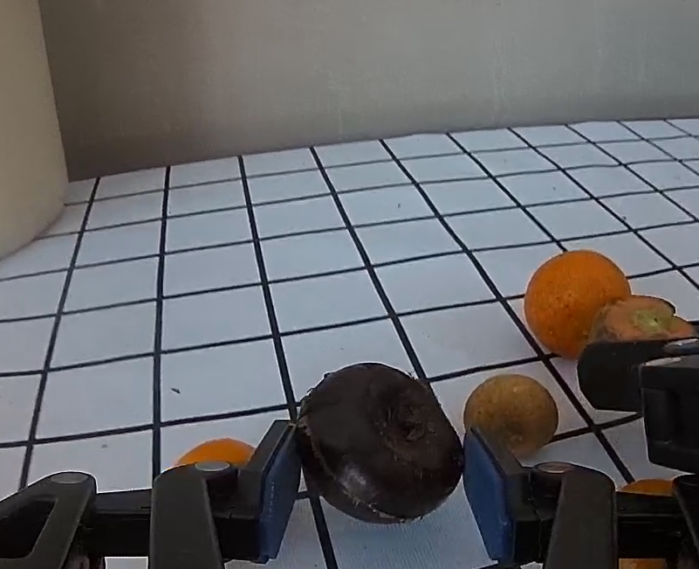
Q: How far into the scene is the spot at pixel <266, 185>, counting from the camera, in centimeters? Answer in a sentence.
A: The z-distance from the camera to the spot at pixel <266, 185> is 37.6 cm.
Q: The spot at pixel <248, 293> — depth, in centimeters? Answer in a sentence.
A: The range from the camera to the spot at pixel <248, 293> is 28.2 cm.
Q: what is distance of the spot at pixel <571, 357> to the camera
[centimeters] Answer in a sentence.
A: The spot at pixel <571, 357> appears at a camera distance of 23.2 cm.
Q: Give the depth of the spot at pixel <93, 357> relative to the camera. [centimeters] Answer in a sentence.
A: From where the picture was taken, the spot at pixel <93, 357> is about 24.6 cm away.
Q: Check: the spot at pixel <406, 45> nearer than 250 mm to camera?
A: No.
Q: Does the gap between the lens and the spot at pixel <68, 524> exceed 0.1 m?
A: No.
